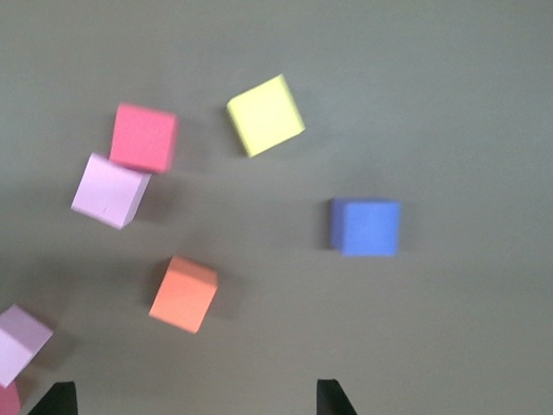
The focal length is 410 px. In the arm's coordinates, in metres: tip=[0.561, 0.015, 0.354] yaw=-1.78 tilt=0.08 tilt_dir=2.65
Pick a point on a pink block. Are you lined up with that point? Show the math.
Pink block: pixel (145, 132)
Spot straight below the gripper: (219, 232)
Error right in the picture ≈ -0.075 m
Error up in the picture ≈ 0.119 m
Picture right, in the arm's axes = (cos(yaw), sin(yaw)) = (cos(-1.78), sin(-1.78)) = (-0.208, -0.978)
Picture up, in the arm's axes = (-sin(yaw), cos(yaw)) = (0.978, -0.208)
Move = error right * picture right + error up * picture up = -0.075 * (-0.208, -0.978) + 0.119 * (0.978, -0.208) = (0.132, 0.049) m
Goal = tip + move = (0.561, 0.015) + (0.132, 0.049) = (0.693, 0.064) m
Distance to move = sqrt(0.132^2 + 0.049^2) = 0.141 m
Lined up (within 0.02 m)? 0.141 >= 0.02, so no
